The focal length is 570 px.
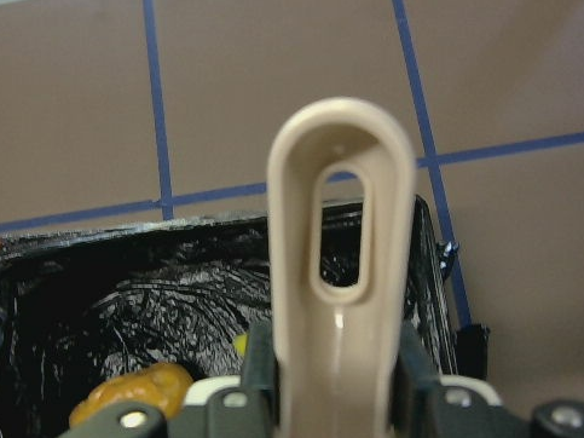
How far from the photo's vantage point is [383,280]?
135mm

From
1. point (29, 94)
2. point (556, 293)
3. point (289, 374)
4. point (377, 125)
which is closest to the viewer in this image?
point (377, 125)

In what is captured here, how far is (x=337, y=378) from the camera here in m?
0.148

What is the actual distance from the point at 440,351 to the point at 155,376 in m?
0.210

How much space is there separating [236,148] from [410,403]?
16.05 inches

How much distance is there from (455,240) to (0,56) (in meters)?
0.473

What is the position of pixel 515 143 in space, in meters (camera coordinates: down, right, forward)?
(-0.064, 0.190, 0.482)

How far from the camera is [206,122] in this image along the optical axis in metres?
0.521

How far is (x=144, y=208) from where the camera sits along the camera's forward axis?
0.507 m

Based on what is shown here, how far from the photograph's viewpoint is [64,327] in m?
0.456

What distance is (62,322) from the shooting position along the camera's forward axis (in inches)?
17.85

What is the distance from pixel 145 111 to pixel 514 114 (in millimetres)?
333

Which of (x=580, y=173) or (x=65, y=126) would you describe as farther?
(x=65, y=126)

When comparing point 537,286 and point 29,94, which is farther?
point 29,94

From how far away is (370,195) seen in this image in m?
0.139

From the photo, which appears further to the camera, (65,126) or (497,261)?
(65,126)

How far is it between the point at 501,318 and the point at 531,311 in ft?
0.080

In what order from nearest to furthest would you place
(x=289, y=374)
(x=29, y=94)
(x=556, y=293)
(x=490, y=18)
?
1. (x=289, y=374)
2. (x=556, y=293)
3. (x=490, y=18)
4. (x=29, y=94)

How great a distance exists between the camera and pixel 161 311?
1.501 feet

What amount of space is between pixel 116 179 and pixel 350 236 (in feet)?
0.753

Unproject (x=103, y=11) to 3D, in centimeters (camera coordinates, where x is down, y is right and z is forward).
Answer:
(-20.7, -18.8, 56.6)

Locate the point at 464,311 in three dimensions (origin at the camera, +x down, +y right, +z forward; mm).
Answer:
(74, 138, 451)

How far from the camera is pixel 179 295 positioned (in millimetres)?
459
